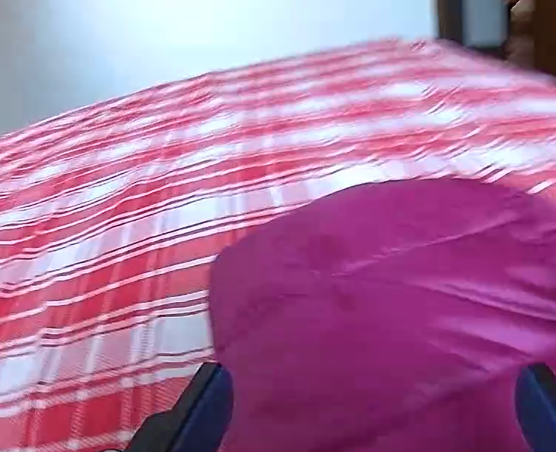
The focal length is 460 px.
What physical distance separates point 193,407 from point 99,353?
0.779 feet

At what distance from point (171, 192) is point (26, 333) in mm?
229

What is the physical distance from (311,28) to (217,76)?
1.054 meters

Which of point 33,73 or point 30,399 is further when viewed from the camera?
point 33,73

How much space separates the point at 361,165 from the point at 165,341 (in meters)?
0.279

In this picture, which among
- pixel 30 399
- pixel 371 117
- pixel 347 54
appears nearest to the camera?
pixel 30 399

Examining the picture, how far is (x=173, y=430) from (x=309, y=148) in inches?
18.92

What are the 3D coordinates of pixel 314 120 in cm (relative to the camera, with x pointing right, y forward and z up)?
(4.9, 64.1, 15.0)

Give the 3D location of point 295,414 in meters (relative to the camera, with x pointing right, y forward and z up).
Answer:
(0.005, 0.174, -0.075)

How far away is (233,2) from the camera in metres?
1.905

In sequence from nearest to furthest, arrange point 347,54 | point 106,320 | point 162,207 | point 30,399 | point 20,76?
point 30,399 < point 106,320 < point 162,207 < point 347,54 < point 20,76

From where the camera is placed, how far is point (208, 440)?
9.6 centimetres

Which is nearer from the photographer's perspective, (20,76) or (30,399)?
(30,399)

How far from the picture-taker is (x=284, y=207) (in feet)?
1.387

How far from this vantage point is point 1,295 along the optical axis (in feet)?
1.309

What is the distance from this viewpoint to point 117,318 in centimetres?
33.1

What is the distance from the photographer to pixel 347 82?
32.62 inches

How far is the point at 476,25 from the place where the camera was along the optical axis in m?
3.543

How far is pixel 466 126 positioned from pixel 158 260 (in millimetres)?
389

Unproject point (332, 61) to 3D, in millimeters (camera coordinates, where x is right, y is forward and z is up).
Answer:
(120, 1047, 396)

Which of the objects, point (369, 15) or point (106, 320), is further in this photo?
point (369, 15)

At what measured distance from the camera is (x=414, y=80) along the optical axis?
29.84 inches

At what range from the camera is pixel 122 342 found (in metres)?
0.307
